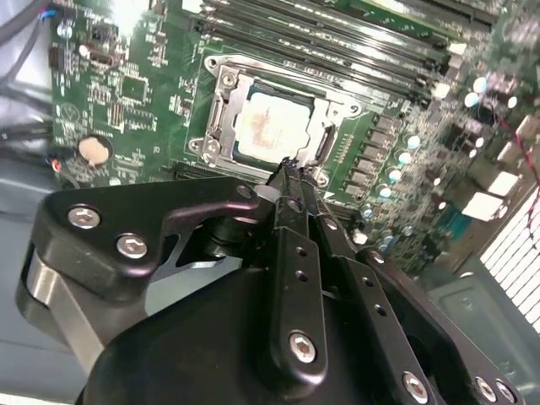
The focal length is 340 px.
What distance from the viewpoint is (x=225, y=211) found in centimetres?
10.1

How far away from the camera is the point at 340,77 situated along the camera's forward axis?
0.675ft

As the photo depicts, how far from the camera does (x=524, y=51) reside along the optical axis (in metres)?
0.197

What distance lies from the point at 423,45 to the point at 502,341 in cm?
17.7

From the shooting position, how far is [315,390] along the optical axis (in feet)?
0.204

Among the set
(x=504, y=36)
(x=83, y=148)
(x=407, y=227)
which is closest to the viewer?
(x=504, y=36)

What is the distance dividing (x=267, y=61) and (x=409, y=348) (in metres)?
0.176

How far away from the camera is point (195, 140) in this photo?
0.229 m

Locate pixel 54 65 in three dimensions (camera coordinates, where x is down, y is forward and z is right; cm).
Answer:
(-8.2, 20.0, -13.0)

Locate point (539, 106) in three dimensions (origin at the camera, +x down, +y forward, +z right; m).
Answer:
(-0.059, 0.206, 0.169)

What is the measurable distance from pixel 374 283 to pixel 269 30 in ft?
0.519

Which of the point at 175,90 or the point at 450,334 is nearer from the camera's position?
the point at 450,334

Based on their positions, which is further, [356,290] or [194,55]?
[194,55]

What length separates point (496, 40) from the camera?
0.195m

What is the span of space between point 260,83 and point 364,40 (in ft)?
0.216

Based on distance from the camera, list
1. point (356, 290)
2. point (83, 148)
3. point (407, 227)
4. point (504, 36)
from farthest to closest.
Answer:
point (407, 227)
point (83, 148)
point (504, 36)
point (356, 290)

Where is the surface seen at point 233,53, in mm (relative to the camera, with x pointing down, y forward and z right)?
(-88, 200, -21)

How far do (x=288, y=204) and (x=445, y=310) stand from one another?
166mm

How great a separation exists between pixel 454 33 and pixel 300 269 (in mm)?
185

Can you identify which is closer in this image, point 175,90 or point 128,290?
point 128,290

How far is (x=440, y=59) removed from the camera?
0.644 ft

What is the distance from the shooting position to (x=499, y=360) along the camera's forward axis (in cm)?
18.1

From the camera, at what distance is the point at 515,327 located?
0.193m
